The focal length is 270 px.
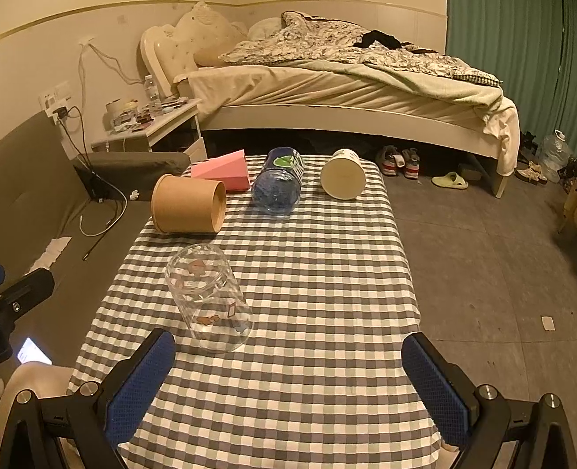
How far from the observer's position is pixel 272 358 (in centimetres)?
24.7

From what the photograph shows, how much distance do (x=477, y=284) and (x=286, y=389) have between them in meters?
1.001

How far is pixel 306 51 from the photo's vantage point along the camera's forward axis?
3.999ft

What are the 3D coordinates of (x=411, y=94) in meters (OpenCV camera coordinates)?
(0.600, -0.703, 1.119)

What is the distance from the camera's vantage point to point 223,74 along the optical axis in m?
1.287

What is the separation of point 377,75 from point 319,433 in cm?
138.7

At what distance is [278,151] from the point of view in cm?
43.0

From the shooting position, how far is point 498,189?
1.279m

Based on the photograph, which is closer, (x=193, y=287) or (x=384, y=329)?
(x=193, y=287)

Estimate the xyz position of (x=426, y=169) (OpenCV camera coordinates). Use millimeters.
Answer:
(845, -414, 1495)

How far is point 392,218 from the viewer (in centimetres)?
39.5

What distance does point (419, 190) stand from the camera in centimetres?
134.7

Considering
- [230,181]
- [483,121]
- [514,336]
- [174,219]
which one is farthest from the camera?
[483,121]

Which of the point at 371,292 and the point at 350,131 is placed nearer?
the point at 371,292

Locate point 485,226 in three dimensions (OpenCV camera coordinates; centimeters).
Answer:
(100.3, -6.2, 113.0)

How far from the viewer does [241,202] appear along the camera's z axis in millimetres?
441

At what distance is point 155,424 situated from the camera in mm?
189

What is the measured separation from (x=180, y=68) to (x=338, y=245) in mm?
1624

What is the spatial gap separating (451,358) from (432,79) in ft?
4.053

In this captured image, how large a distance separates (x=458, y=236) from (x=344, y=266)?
40.78 inches

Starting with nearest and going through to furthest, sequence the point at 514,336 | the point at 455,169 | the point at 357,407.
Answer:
the point at 357,407 → the point at 514,336 → the point at 455,169

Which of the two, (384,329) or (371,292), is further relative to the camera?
(371,292)

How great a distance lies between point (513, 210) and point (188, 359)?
1.787 m
